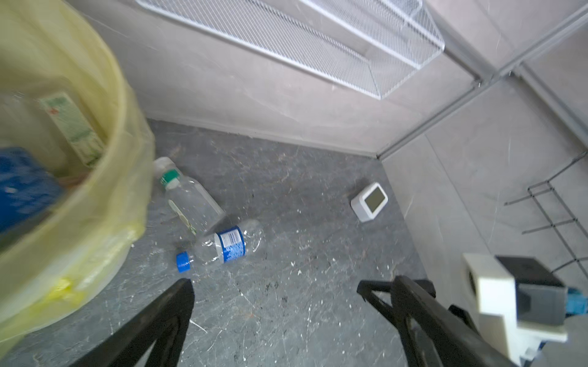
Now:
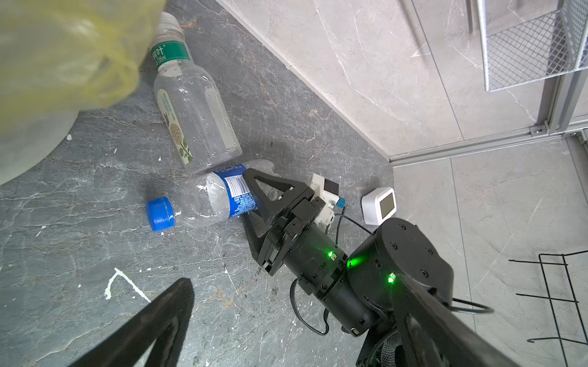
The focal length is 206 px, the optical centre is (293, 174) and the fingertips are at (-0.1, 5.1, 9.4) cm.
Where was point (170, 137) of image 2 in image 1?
[182, 222]
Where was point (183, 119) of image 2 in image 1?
[184, 210]
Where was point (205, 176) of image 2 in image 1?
[206, 238]
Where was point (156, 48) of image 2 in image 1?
[161, 178]
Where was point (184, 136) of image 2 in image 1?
[188, 220]
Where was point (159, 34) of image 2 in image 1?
[160, 170]
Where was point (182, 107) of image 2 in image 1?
[182, 204]
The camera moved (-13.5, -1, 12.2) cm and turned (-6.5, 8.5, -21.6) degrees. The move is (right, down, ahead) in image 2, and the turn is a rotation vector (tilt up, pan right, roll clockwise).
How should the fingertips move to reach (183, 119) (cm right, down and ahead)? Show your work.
In image 1: (184, 210)
Lens distortion: small
Without the rotation = (184, 210) rotated by (6.5, -8.5, 21.6) degrees = (140, 137)
Parallax in x = 140 - 183 = -43 px
Pixels from centre = 140 - 293 = -153 px
Depth = (focal length × move right - pixels from centre × move ahead) / parallax = (206 × (-13.5) - (-153) × 12.2) / (-43) = (-2781 - (-1866.6)) / (-43) = -914.4 / (-43) = 21.3 cm
Right of the camera ≈ -11.5 cm
Down from the camera ≈ -5.3 cm
Offset = (right, down, depth) - fingertips = (-11.5, -5.3, 21.3) - (-0.1, 5.1, 9.4) = (-11.4, -10.4, 11.9) cm
Is that point where the fingertips would close? no
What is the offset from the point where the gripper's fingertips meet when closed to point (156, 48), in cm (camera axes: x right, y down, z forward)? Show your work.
In image 1: (161, 178)
Lens distortion: small, but non-square pixels can throw off triangulation
Estimated depth ≈ 21.9 cm
Right of the camera ≈ -14.7 cm
Down from the camera ≈ -12.5 cm
Offset = (right, down, depth) - fingertips = (-14.7, -12.5, 21.9) - (-0.1, 5.1, 9.4) = (-14.6, -17.6, 12.5) cm
Is that point where the fingertips would close? no
